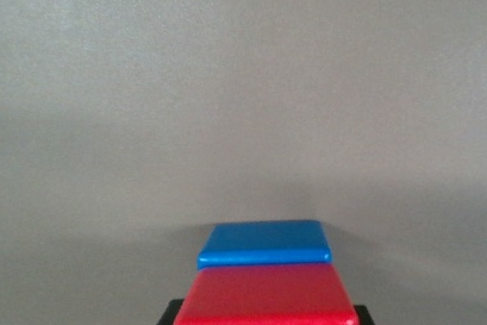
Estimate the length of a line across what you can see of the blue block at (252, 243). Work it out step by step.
True size ≈ 4.8 cm
Opposite edges: (205, 246), (326, 240)
Apparent size = √((326 − 205)² + (246 − 240)²) = 121 px
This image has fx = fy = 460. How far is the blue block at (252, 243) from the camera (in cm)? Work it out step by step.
Distance from the camera = focal length × true size ÷ apparent size = 460 × 4.8 ÷ 121 = 18.2 cm
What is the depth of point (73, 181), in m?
0.208
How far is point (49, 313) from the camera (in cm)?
21.3
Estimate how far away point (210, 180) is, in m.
0.211
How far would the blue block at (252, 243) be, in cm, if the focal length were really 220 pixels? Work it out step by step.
Distance from the camera = focal length × true size ÷ apparent size = 220 × 4.8 ÷ 121 = 8.7 cm
